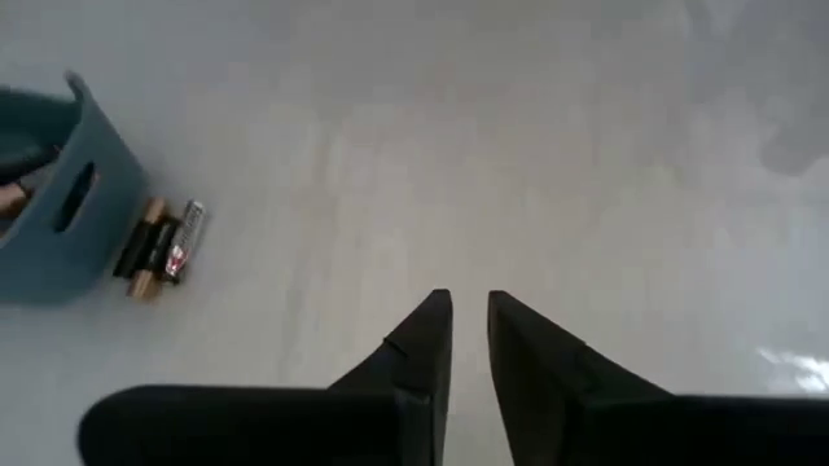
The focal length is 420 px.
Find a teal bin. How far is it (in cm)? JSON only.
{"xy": [61, 241], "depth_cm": 16.9}
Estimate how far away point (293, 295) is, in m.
0.200
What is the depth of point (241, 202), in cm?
21.8
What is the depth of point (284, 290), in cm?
20.1
